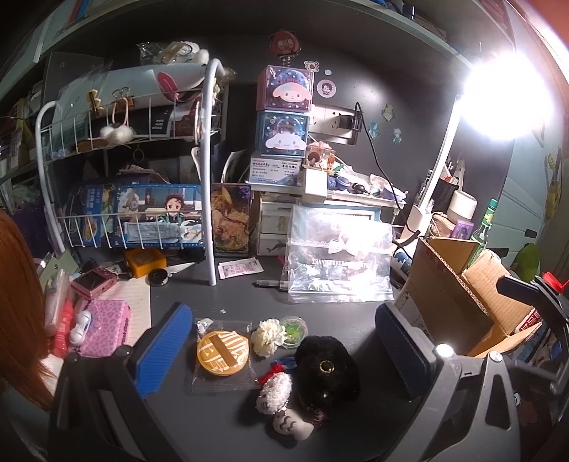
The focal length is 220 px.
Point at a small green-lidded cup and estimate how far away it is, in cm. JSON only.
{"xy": [293, 327], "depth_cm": 29.3}
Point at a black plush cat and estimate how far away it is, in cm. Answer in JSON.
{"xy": [326, 371], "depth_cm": 21.4}
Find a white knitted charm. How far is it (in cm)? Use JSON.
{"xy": [275, 391], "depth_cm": 19.9}
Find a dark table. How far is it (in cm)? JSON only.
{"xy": [227, 295], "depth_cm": 36.5}
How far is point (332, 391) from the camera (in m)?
0.195
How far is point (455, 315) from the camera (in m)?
0.171
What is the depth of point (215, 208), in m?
0.405
